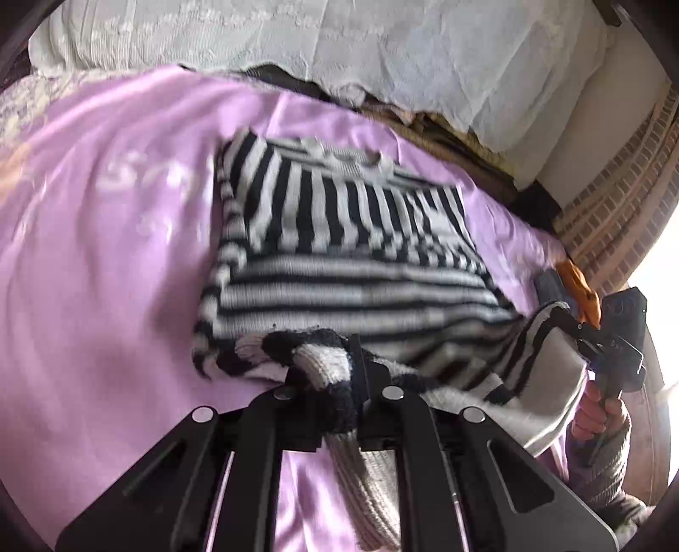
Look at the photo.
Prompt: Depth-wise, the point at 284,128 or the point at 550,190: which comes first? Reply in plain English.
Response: The point at 284,128 is closer.

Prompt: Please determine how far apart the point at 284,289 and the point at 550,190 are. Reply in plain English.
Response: About 1125 millimeters apart.

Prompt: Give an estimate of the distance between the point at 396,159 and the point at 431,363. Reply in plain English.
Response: Looks like 370 millimeters.

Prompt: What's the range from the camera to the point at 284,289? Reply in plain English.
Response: Maybe 199 millimeters.

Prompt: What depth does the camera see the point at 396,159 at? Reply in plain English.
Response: Around 435 millimeters.

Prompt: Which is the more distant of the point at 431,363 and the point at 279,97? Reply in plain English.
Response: The point at 279,97 is the farther one.

